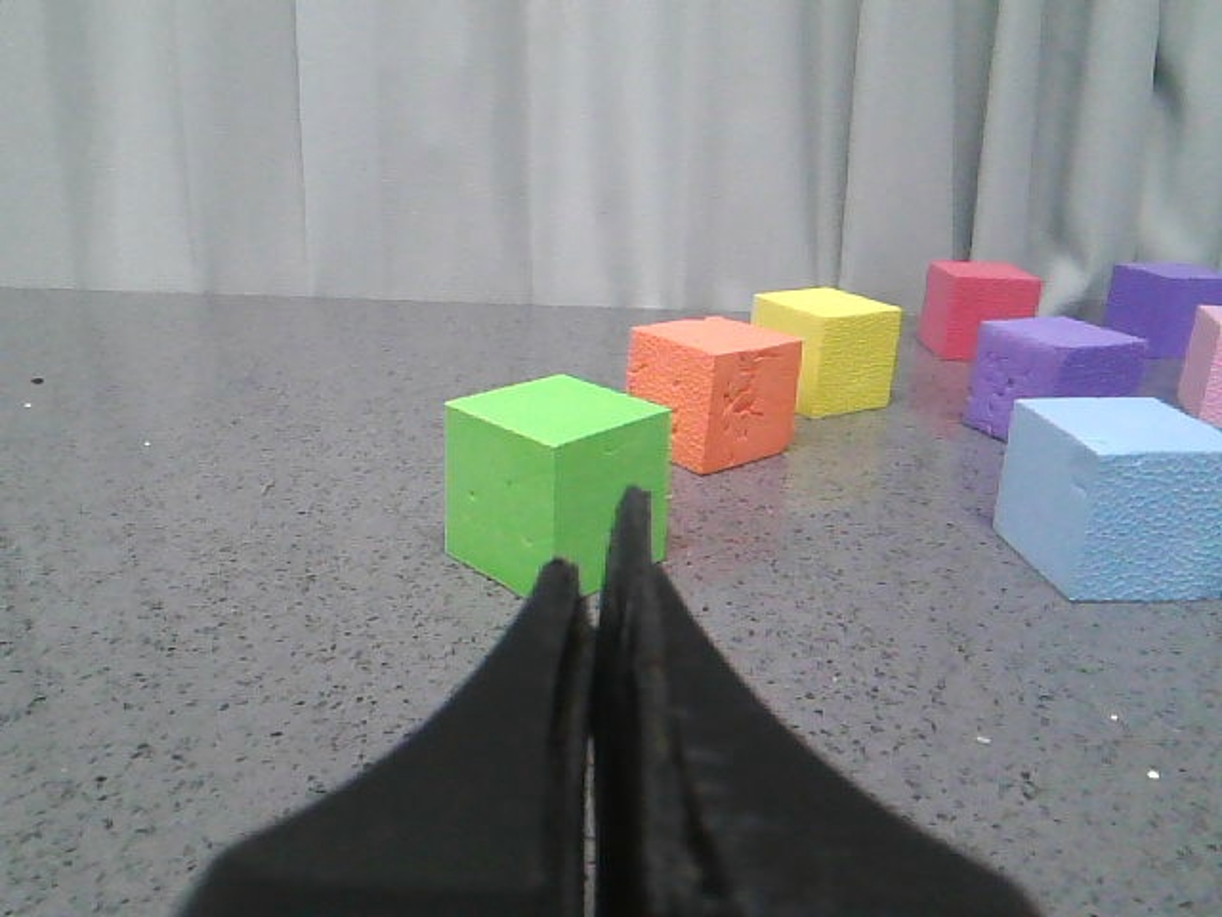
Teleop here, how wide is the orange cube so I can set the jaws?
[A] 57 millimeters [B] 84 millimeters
B
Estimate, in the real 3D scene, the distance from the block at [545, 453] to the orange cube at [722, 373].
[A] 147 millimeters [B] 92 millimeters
A
